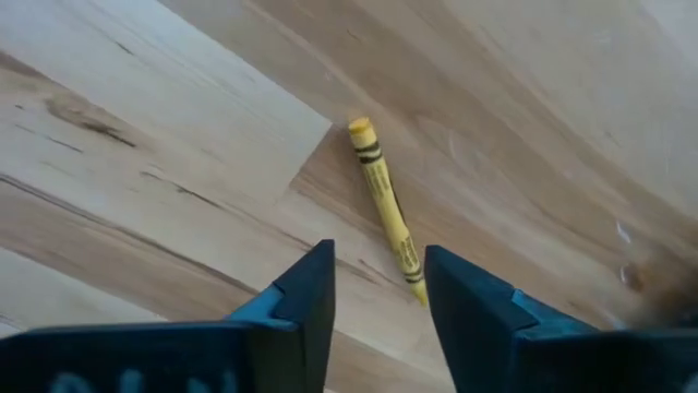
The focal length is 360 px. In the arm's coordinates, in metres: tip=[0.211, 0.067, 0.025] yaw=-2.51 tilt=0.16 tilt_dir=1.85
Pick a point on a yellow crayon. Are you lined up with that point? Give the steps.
Yellow crayon: pixel (364, 140)
Going straight down, the gripper lands at: (387, 200)
Gap right in the picture ≈ -0.009 m
Gap up in the picture ≈ 0.025 m
Picture right, in the arm's axes = (cos(yaw), sin(yaw)) = (cos(-2.51), sin(-2.51)) = (-0.807, -0.590)
Picture up, in the arm's axes = (-sin(yaw), cos(yaw)) = (0.590, -0.807)
Move = gap right × picture right + gap up × picture up = -0.009 × (-0.807, -0.590) + 0.025 × (0.590, -0.807) = (0.022, -0.015) m
Target = tip + move = (0.211, 0.067) + (0.022, -0.015) = (0.233, 0.052) m
Length of the move = √(0.022² + (-0.015)²) = 0.027 m
Lined up (within 0.02 m)? 0.027 ≥ 0.02, so no
